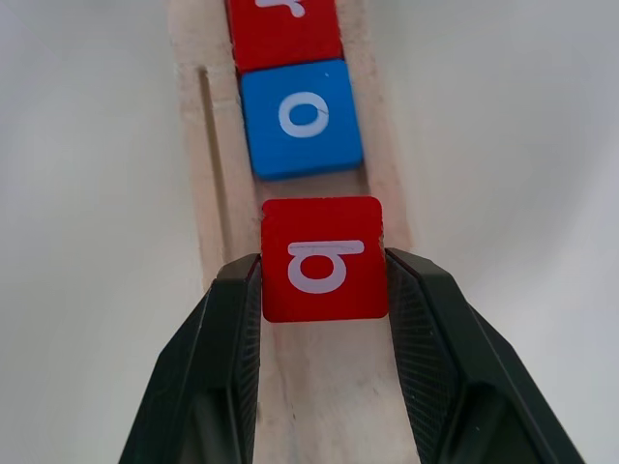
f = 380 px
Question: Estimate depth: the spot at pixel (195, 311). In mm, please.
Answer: 70 millimetres

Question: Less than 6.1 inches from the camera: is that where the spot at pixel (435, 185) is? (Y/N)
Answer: Y

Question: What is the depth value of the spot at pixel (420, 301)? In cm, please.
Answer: 7.1 centimetres

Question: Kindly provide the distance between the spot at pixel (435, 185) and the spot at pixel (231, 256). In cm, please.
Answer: 6.4 centimetres

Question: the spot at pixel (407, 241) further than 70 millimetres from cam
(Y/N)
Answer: Y

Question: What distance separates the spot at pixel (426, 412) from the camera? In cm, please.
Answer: 6.9 centimetres

